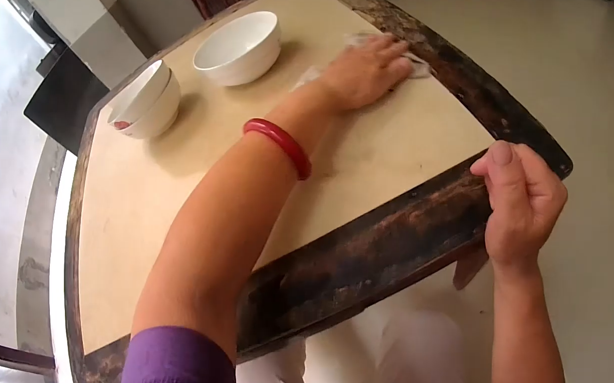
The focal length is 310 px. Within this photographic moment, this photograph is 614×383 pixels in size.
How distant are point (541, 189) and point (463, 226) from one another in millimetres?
88

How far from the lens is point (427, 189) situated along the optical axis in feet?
0.87

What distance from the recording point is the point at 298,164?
25.3cm

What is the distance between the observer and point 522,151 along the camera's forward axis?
164mm

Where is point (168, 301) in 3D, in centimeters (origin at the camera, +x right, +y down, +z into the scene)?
(-8.7, 6.6, 16.7)

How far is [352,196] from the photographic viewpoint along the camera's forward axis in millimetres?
284

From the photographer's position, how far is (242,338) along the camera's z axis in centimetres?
25.9

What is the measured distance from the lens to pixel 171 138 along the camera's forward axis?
456 mm

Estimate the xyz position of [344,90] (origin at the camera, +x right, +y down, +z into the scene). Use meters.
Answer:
(0.035, -0.099, 0.287)

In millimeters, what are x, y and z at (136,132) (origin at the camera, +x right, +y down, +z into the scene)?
(-255, -92, 403)

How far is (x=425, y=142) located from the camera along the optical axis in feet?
0.94

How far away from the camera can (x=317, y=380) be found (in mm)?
807

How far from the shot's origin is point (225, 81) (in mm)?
393

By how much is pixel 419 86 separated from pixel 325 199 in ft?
0.57
